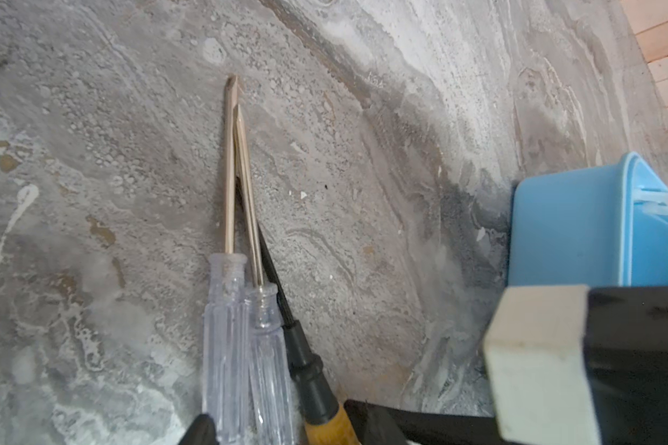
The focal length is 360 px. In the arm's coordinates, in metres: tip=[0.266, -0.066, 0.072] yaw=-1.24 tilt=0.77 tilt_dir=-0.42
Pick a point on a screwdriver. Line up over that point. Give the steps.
Screwdriver: at (223, 389)
Where the gripper would land: (205, 374)
Offset right in the picture ≈ 0.006 m
Offset up in the picture ≈ -0.006 m
Picture right, in the arm's axes = (cos(yaw), sin(yaw)) = (cos(-1.24), sin(-1.24)) = (0.325, -0.946)
Picture up, in the arm's axes = (-sin(yaw), cos(yaw)) = (0.946, 0.325)
Move = offset right · picture right + offset up · picture up = 0.006 · (0.325, -0.946) + (-0.006) · (0.946, 0.325) = (-0.004, -0.008) m
Goal = tip + move = (0.266, -0.066) + (-0.004, -0.008) = (0.262, -0.074) m
Distance to move = √((-0.004)² + (-0.008)²) = 0.009 m
Lined up before the move (within 0.02 m)? 0.009 < 0.02, so yes
